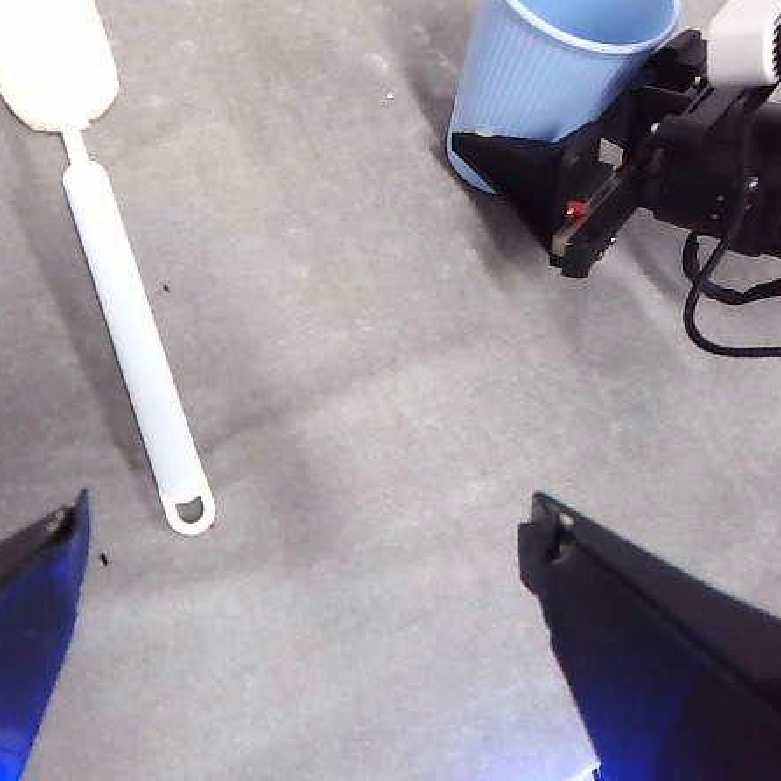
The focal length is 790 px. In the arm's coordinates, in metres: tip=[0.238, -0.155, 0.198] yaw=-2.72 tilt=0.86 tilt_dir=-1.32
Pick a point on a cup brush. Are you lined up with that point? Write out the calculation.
Cup brush: pixel (112, 293)
Going straight down, the gripper lands at: (208, 668)
Error right in the picture ≈ -0.050 m
Error up in the picture ≈ 0.142 m
Picture right, in the arm's axes = (cos(yaw), sin(yaw)) = (cos(-2.72), sin(-2.72)) = (-0.912, -0.409)
Picture up, in the arm's axes = (-sin(yaw), cos(yaw)) = (0.409, -0.912)
Move = error right · picture right + error up · picture up = -0.050 · (-0.912, -0.409) + 0.142 · (0.409, -0.912) = (0.104, -0.109) m
Target = tip + move = (0.238, -0.155) + (0.104, -0.109) = (0.342, -0.264) m
Length of the move = √(0.104² + (-0.109)²) = 0.151 m
Lined up (within 0.02 m)? 0.151 ≥ 0.02, so no
